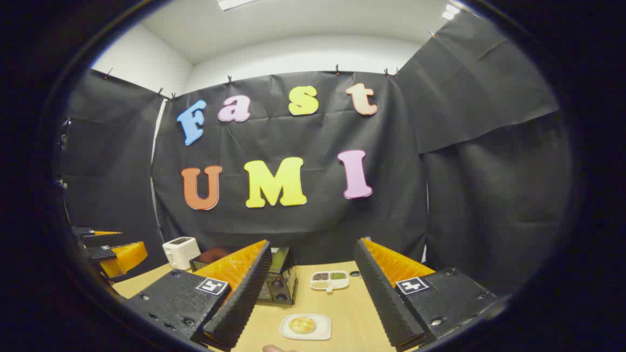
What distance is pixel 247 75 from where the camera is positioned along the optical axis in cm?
110.2

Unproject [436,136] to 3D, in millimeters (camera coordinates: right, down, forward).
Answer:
(726, -265, 798)

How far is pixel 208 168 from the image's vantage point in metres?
0.964

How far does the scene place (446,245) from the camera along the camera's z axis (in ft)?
2.240

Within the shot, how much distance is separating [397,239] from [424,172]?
1.669 ft

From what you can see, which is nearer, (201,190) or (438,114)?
(438,114)

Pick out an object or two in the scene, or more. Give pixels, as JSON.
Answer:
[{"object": "bun", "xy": [302, 324]}]

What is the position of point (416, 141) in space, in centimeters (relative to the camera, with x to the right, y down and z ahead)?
(69.7, -26.5, 98.5)

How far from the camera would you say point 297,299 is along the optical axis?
0.491m

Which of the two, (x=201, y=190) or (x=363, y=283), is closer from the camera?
(x=363, y=283)

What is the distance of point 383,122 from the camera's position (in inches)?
39.49

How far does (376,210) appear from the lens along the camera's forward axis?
0.951 meters

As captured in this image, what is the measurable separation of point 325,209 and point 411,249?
2.161 ft

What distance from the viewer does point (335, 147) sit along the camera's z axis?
3.308ft

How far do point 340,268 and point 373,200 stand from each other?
0.478 metres

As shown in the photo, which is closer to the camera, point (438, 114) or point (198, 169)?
point (438, 114)

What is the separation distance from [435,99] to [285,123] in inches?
37.77

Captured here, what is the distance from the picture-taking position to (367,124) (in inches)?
40.34
